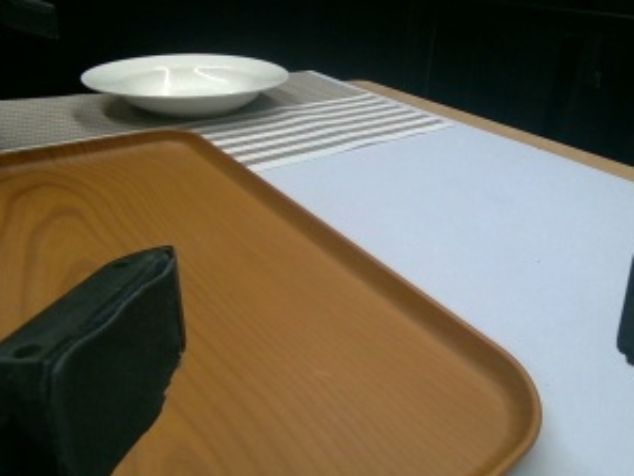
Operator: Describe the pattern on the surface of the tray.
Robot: It has a wood-grain pattern with curving lines.
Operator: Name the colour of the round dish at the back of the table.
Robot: White
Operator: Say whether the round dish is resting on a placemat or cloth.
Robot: Yes, it is.
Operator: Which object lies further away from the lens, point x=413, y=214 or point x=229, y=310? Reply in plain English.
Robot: My answer is point x=413, y=214.
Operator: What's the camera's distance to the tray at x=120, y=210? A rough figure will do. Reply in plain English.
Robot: Somewhere near 31 centimeters.
